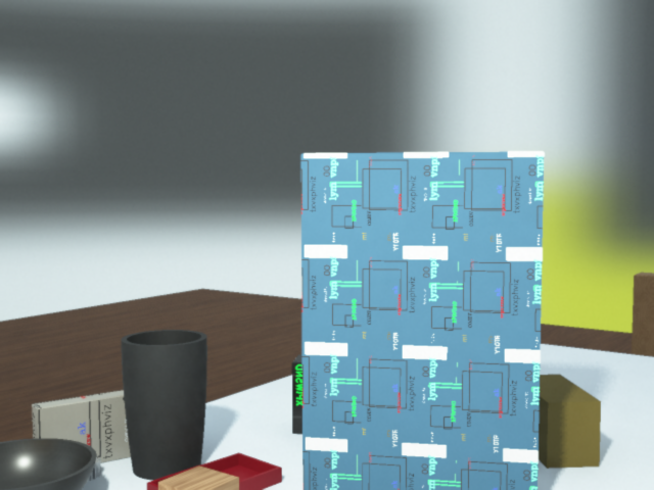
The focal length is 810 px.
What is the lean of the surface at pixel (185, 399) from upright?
3°
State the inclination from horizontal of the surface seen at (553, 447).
90°
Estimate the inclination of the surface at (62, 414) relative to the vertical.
0°
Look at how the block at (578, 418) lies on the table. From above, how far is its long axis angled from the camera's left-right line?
86°
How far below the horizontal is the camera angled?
5°
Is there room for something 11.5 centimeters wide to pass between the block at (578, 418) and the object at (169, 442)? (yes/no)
yes
